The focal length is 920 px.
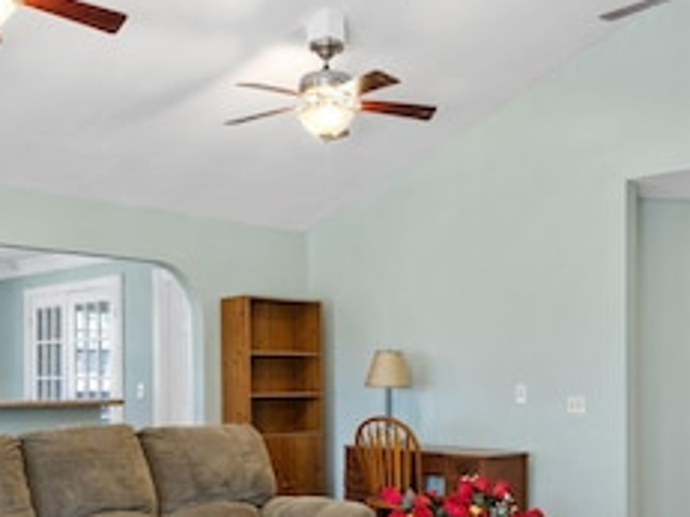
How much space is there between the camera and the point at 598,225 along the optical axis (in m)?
5.76

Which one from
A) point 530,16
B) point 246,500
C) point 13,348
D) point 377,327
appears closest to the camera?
point 246,500

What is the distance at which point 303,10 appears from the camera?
186 inches

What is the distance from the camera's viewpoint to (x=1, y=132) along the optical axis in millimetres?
5033

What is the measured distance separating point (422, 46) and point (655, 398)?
107 inches

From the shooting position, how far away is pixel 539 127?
6.13 meters

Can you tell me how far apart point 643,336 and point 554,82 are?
171 cm

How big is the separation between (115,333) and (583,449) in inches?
162

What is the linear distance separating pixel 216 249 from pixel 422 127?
1656mm

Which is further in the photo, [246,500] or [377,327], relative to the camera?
[377,327]

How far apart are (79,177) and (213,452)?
212 centimetres

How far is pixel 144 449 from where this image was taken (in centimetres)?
430

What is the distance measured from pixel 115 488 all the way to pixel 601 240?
3.30 metres

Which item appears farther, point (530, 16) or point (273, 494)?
point (530, 16)

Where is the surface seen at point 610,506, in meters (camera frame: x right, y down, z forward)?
(1.59, 1.50, 5.47)

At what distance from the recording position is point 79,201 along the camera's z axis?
5.85m

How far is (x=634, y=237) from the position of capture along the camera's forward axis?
579cm

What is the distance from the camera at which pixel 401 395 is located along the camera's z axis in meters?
6.67

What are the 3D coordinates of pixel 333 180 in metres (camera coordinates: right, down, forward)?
(-0.10, -0.52, 6.72)

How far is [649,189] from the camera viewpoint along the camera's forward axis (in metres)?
6.05

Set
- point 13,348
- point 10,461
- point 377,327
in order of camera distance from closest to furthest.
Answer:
point 10,461 → point 377,327 → point 13,348

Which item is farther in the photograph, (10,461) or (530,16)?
(530,16)

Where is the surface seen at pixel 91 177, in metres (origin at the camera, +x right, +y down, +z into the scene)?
(-1.56, -0.47, 5.71)
